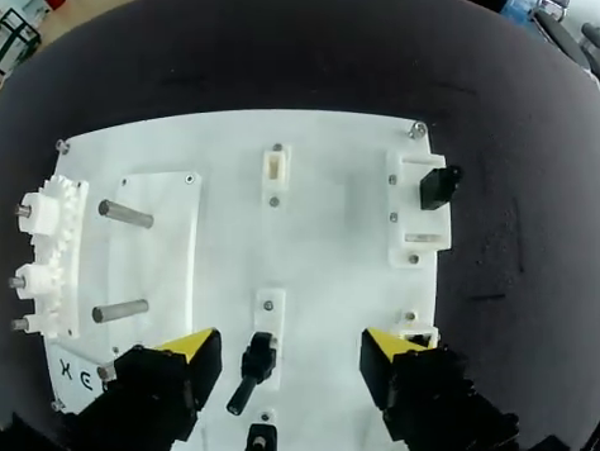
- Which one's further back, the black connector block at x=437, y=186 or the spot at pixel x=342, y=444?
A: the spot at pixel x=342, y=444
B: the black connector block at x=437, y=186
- A
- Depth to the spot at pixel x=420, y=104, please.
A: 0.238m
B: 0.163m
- B
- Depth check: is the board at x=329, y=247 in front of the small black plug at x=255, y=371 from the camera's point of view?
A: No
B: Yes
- A
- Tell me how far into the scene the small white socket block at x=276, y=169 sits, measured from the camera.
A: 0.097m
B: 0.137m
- B
